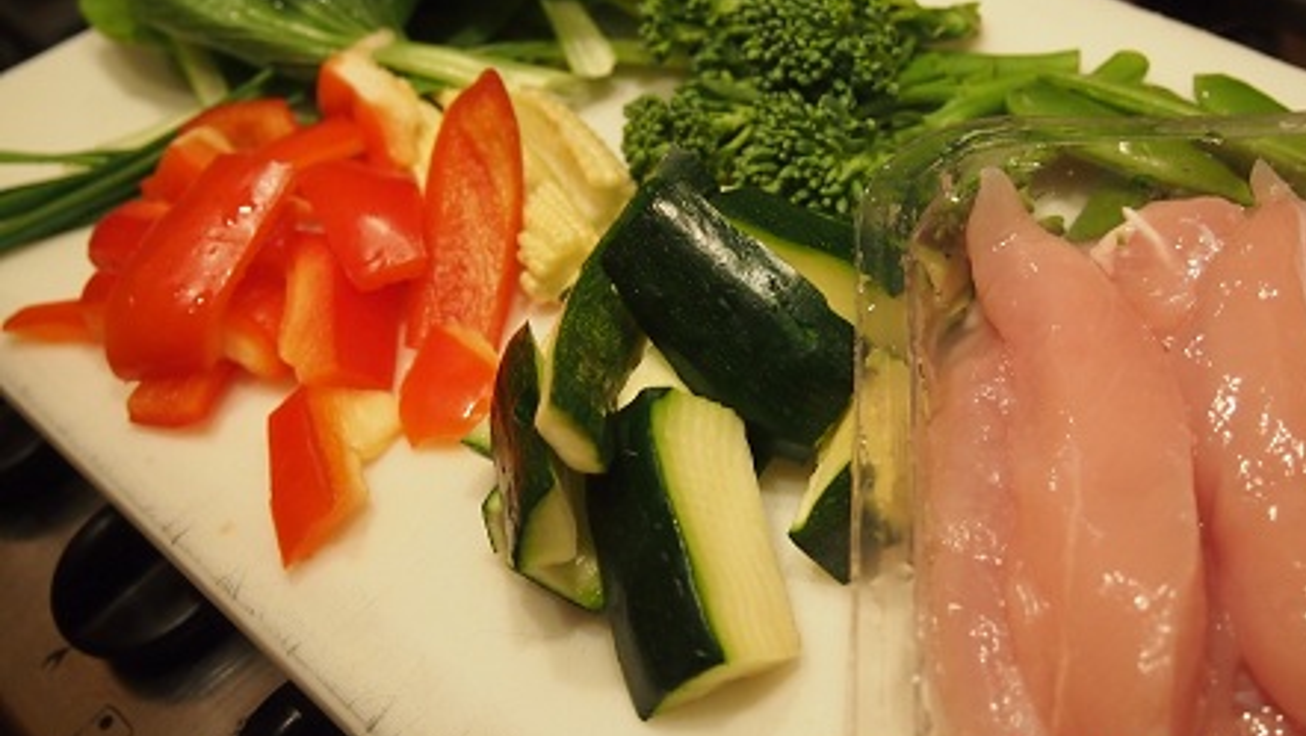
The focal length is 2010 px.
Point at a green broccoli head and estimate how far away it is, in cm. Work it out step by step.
Position in the image: (793, 22)
Edges: (639, 10), (973, 31)
Size in the image = sqrt((973 - 639)^2 + (31 - 10)^2) = 335 px
True size: about 9.1 cm
Depth = focal length * true size / size in the image = 2010 * 9.1 / 335 = 54.6 cm
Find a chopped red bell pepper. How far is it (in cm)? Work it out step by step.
Position in the image: (471, 217)
Edges: (459, 323), (489, 72)
Size in the image = sqrt((489 - 459)^2 + (323 - 72)^2) = 253 px
True size: about 6.7 cm
Depth = focal length * true size / size in the image = 2010 * 6.7 / 253 = 53.2 cm
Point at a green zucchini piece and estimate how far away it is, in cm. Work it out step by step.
Position in the image: (686, 554)
Edges: (666, 388), (704, 693)
Size in the image = sqrt((704 - 666)^2 + (693 - 388)^2) = 307 px
True size: about 6.7 cm
Depth = focal length * true size / size in the image = 2010 * 6.7 / 307 = 43.9 cm
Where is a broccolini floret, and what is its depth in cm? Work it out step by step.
Position in the image: (805, 72)
Edges: (627, 107), (1077, 60)
Size in the image = sqrt((1077 - 627)^2 + (107 - 60)^2) = 452 px
True size: about 12.2 cm
Depth = focal length * true size / size in the image = 2010 * 12.2 / 452 = 54.3 cm
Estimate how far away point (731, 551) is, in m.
0.443
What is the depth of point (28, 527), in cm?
53.2
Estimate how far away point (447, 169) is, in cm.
53.8
